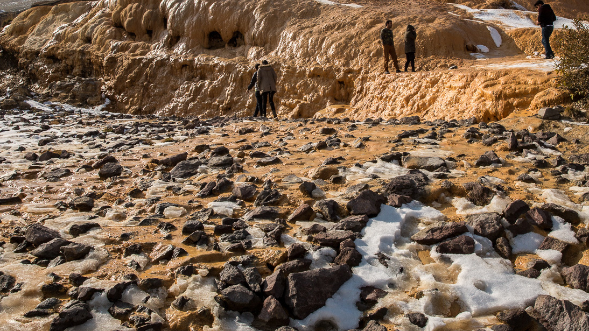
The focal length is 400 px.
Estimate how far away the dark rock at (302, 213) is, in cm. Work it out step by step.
Endpoints: (288, 216), (315, 213)
Physical span ≈ 22.8 cm
Apparent span = √((315 − 288)² + (216 − 213)²) = 27 px
Depth = focal length × physical span ÷ apparent span = 400 × 22.8 ÷ 27 = 337.8 cm
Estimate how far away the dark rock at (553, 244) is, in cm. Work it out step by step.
Endpoints: (541, 242), (568, 247)
Physical span ≈ 19.5 cm
Apparent span = √((568 − 541)² + (247 − 242)²) = 27 px
Depth = focal length × physical span ÷ apparent span = 400 × 19.5 ÷ 27 = 288.9 cm
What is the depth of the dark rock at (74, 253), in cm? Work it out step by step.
Endpoints: (61, 252), (91, 247)
Physical span ≈ 22.0 cm
Apparent span = √((91 − 61)² + (252 − 247)²) = 30 px
Depth = focal length × physical span ÷ apparent span = 400 × 22.0 ÷ 30 = 293.3 cm
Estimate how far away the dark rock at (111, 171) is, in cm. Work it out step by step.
Endpoints: (98, 173), (122, 168)
Physical span ≈ 30.2 cm
Apparent span = √((122 − 98)² + (173 − 168)²) = 25 px
Depth = focal length × physical span ÷ apparent span = 400 × 30.2 ÷ 25 = 483.2 cm
